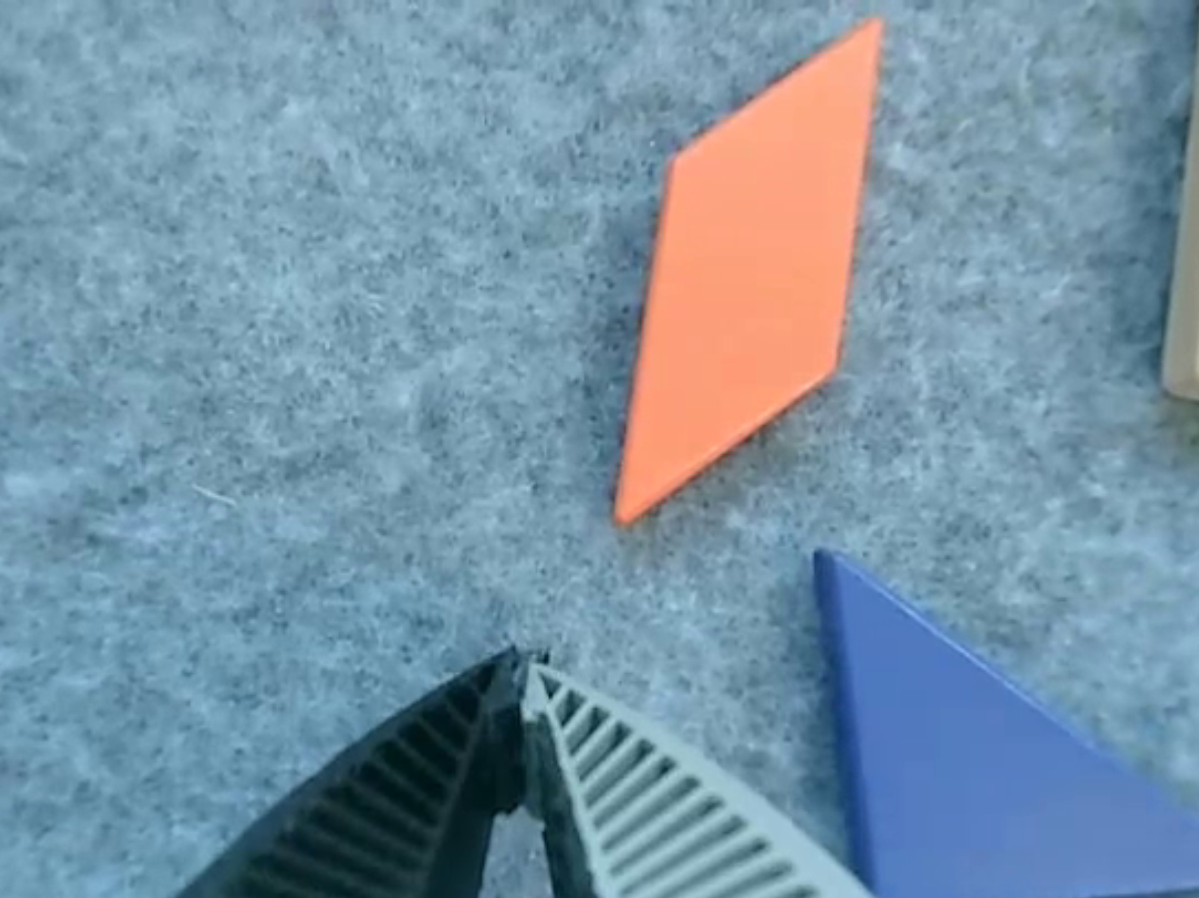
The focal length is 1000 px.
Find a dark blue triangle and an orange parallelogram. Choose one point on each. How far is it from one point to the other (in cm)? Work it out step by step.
Dark blue triangle: at (985, 806), depth ≈ 12.0 cm
Orange parallelogram: at (753, 253), depth ≈ 12.6 cm
Difference in the image plane ≈ 7.3 cm
Depth difference = 12.6 − 12.0 = 0.6 cm
Straight-line distance = √(difference in the image plane² + depth difference²) = √(7.3² + 0.6²) = 7.3 cm
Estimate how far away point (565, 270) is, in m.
0.136
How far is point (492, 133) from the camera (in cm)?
13.7
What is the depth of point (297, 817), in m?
0.094
